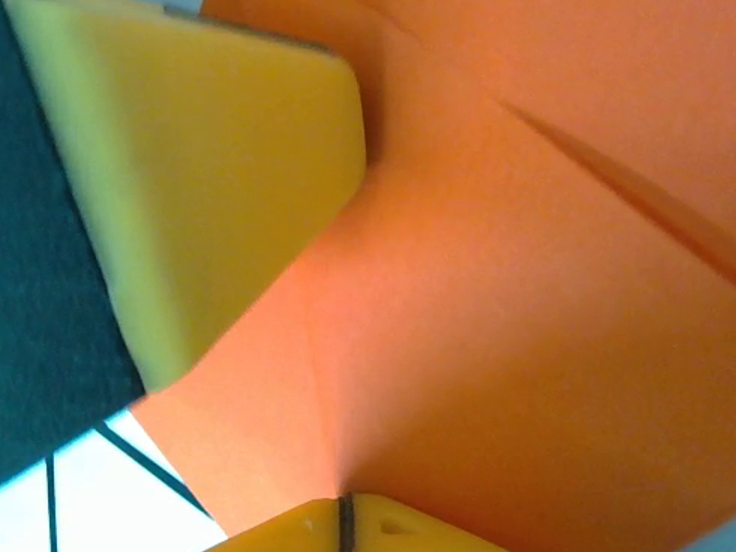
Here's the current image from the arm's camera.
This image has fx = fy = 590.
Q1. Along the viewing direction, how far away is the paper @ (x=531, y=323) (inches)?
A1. 2.8in.

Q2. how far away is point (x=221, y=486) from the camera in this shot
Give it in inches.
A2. 4.3in.

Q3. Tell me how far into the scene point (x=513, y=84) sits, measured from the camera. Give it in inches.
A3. 2.6in.

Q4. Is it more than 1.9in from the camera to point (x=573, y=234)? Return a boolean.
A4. True

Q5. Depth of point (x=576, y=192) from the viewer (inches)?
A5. 2.6in.

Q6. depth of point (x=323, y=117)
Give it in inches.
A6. 2.7in.

